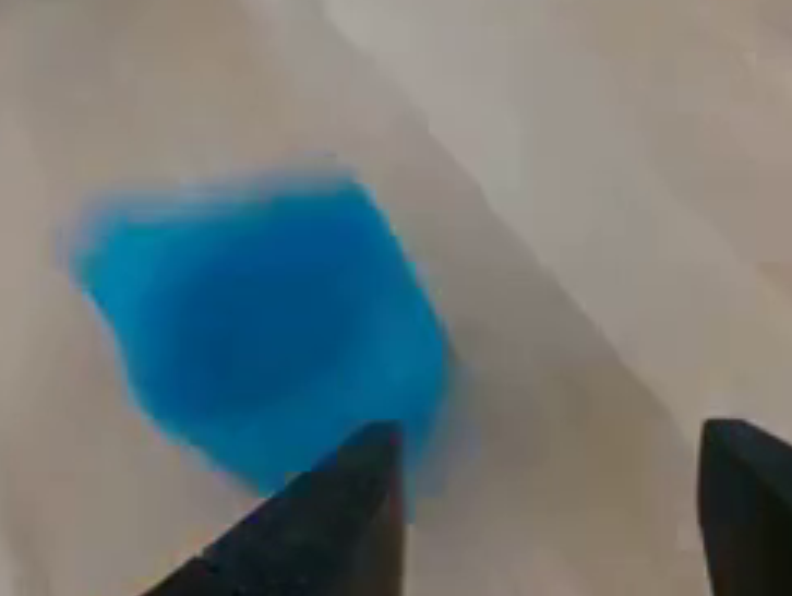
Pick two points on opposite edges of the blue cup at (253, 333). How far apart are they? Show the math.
True size ≈ 8.2 cm
Edge pixels: (135, 393), (404, 258)
Size in pixels = √((404 - 135)² + (393 - 258)²) = 301 px
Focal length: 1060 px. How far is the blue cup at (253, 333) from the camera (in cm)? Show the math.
Distance from the camera = focal length · true size / size in pixels = 1060 · 8.2 / 301 = 28.9 cm
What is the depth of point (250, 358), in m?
0.29
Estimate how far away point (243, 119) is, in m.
0.45
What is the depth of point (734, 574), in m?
0.10
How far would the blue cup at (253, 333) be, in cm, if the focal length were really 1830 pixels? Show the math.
Distance from the camera = focal length · true size / size in pixels = 1830 · 8.2 / 301 = 49.9 cm
